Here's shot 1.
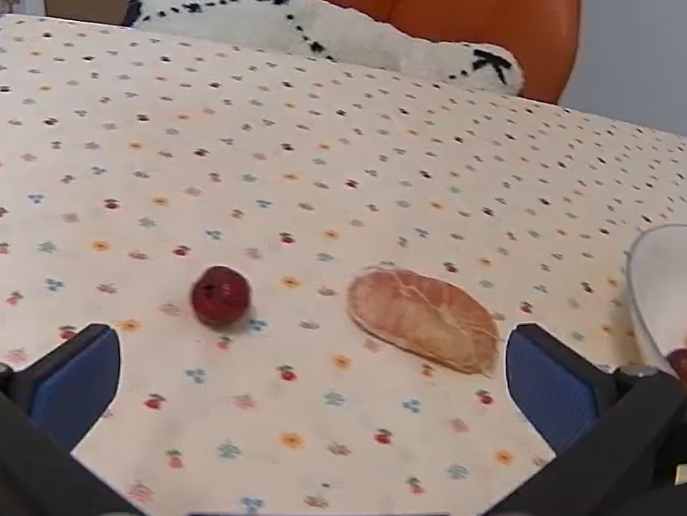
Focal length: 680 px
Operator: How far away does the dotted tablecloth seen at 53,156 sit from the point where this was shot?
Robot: 0.339 m
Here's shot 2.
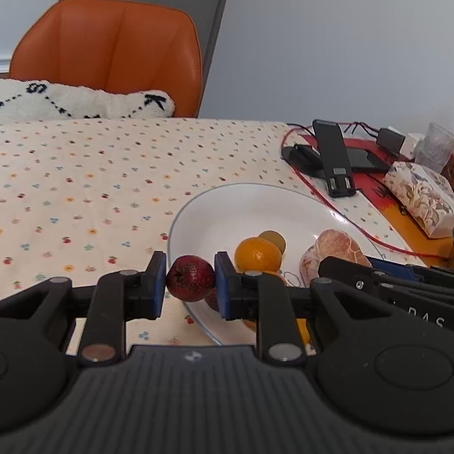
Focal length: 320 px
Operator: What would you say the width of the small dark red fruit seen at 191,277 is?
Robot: 0.021 m
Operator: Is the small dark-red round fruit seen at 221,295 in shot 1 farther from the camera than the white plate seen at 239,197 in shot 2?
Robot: No
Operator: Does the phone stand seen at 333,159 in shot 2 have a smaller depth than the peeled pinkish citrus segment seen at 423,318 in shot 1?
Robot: No
